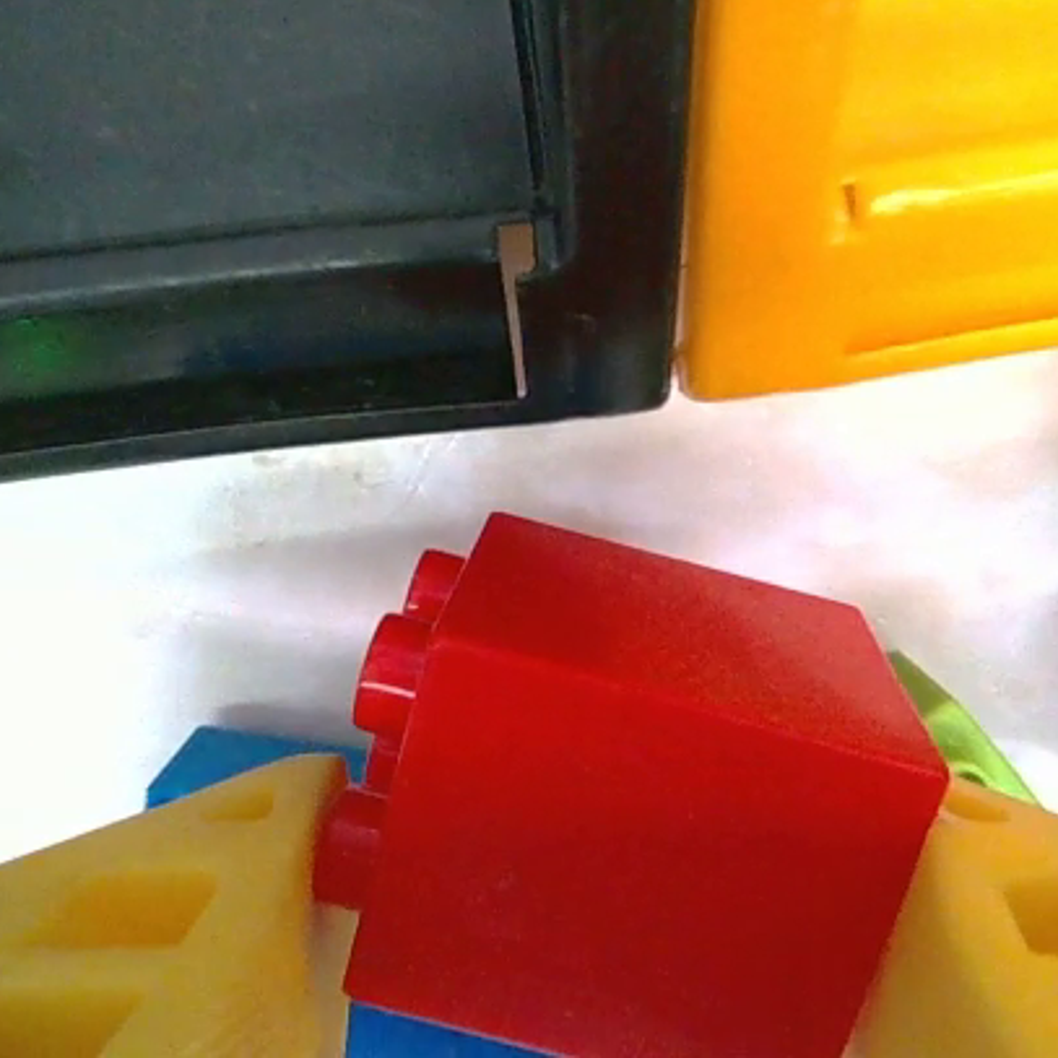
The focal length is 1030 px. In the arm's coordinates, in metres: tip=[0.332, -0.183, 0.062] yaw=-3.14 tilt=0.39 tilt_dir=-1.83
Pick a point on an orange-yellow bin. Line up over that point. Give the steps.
Orange-yellow bin: at (1025, 71)
Going straight down, the gripper lands at: (597, 816)
Gap right in the picture: about 0.060 m
Gap up in the picture: about 0.080 m
Picture right, in the arm's axes = (cos(yaw), sin(yaw)) = (cos(-3.14), sin(-3.14)) = (-1.000, -0.002)
Picture up, in the arm's axes = (-sin(yaw), cos(yaw)) = (0.002, -1.000)
Move = gap right * picture right + gap up * picture up = 0.060 * (-1.000, -0.002) + 0.080 * (0.002, -1.000) = (-0.060, -0.080) m
Goal = tip + move = (0.332, -0.183) + (-0.060, -0.080) = (0.272, -0.263) m
Distance to move = sqrt((-0.060)^2 + (-0.080)^2) = 0.100 m
Lined up before moving (within 0.02 m)? 0.100 >= 0.02, so no
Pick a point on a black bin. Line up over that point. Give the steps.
Black bin: at (165, 45)
Going straight down, the gripper lands at: (597, 816)
Gap right in the picture: about -0.050 m
Gap up in the picture: about 0.080 m
Picture right, in the arm's axes = (cos(yaw), sin(yaw)) = (cos(-3.14), sin(-3.14)) = (-1.000, -0.002)
Picture up, in the arm's axes = (-sin(yaw), cos(yaw)) = (0.002, -1.000)
Move = gap right * picture right + gap up * picture up = -0.050 * (-1.000, -0.002) + 0.080 * (0.002, -1.000) = (0.050, -0.080) m
Goal = tip + move = (0.332, -0.183) + (0.050, -0.080) = (0.382, -0.263) m
Distance to move = sqrt(0.050^2 + (-0.080)^2) = 0.094 m
Lined up before moving (within 0.02 m)? 0.094 >= 0.02, so no
